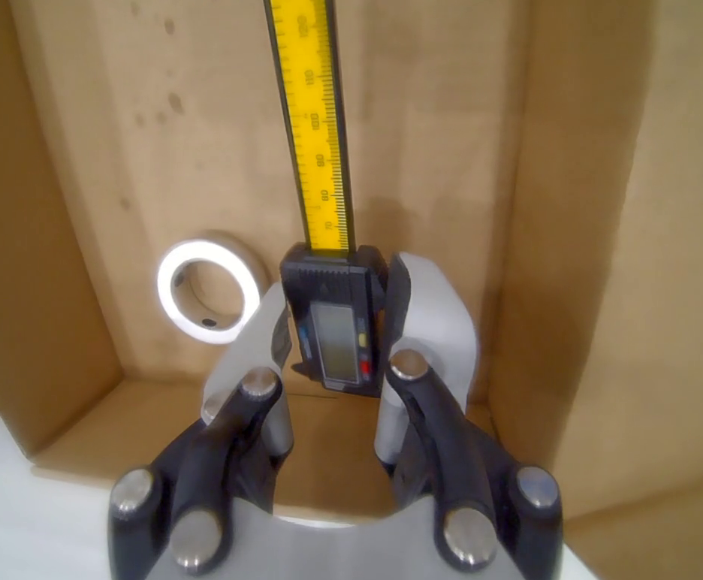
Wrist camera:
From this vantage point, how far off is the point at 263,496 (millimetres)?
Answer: I'd estimate 78 millimetres.
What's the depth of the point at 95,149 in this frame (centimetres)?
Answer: Estimated at 15.6 centimetres.
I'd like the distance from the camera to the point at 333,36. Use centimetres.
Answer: 7.8 centimetres or so.
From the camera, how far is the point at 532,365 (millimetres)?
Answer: It's about 122 millimetres away.
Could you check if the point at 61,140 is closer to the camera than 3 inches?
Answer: No.
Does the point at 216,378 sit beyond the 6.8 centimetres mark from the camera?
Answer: Yes.
